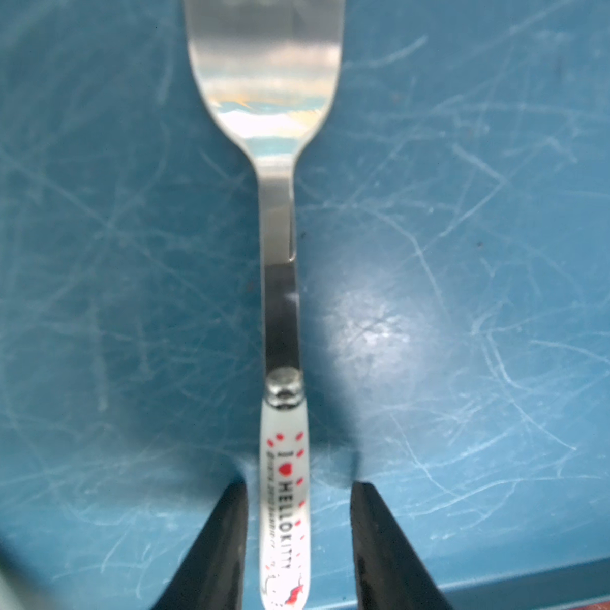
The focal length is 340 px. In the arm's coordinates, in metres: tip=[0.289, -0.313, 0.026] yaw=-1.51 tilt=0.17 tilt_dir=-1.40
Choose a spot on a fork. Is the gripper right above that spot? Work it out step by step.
Fork: at (263, 45)
Spot straight below the gripper: (298, 496)
Error right in the picture: about -0.005 m
Error up in the picture: about 0.097 m
Picture right, in the arm's axes = (cos(yaw), sin(yaw)) = (cos(-1.51), sin(-1.51)) = (0.061, -0.998)
Picture up, in the arm's axes = (-sin(yaw), cos(yaw)) = (0.998, 0.061)
Move = error right * picture right + error up * picture up = -0.005 * (0.061, -0.998) + 0.097 * (0.998, 0.061) = (0.097, 0.011) m
Goal = tip + move = (0.289, -0.313) + (0.097, 0.011) = (0.386, -0.302) m
Distance to move = sqrt(0.097^2 + 0.011^2) = 0.098 m
Lined up (within 0.02 m)? 0.098 >= 0.02, so no
